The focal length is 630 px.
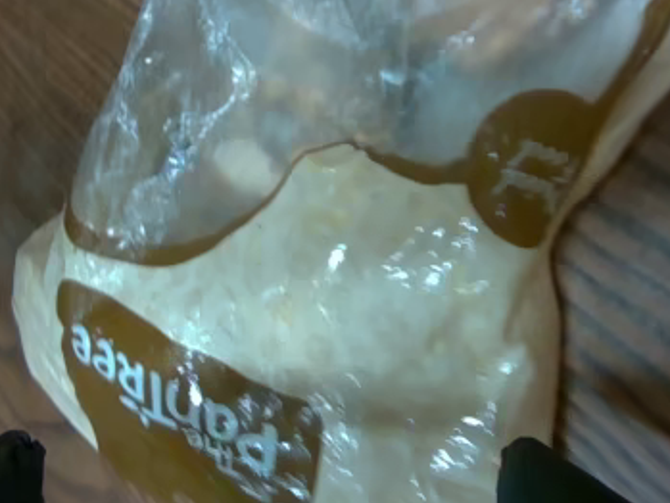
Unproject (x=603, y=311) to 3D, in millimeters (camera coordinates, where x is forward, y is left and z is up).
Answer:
(117, -48, -11)

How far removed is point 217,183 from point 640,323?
0.262 feet

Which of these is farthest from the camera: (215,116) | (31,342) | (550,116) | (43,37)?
(43,37)

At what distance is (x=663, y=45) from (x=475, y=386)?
2.39 inches

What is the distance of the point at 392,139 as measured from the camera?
0.10 m

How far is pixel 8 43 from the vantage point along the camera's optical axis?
0.721 feet

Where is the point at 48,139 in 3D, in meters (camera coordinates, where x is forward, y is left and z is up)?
(0.207, 0.099, 0.039)

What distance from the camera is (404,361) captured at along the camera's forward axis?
0.341ft

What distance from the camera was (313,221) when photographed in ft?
0.35

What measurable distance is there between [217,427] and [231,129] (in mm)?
59

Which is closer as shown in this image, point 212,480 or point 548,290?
point 548,290

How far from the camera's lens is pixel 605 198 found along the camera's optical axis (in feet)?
0.38

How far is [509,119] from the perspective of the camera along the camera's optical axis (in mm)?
96

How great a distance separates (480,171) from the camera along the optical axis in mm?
98

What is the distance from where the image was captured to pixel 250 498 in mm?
129

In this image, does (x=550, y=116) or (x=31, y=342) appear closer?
(x=550, y=116)

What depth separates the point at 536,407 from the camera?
4.29 inches

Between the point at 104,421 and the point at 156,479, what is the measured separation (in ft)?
0.06

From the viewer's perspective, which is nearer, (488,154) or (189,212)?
(488,154)

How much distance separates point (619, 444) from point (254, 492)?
0.07m

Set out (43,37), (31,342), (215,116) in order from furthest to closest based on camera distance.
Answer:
(43,37) → (31,342) → (215,116)

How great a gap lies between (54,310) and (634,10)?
0.13 m

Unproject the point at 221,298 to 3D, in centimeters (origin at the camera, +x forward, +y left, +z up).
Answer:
(11.6, 2.1, -0.9)
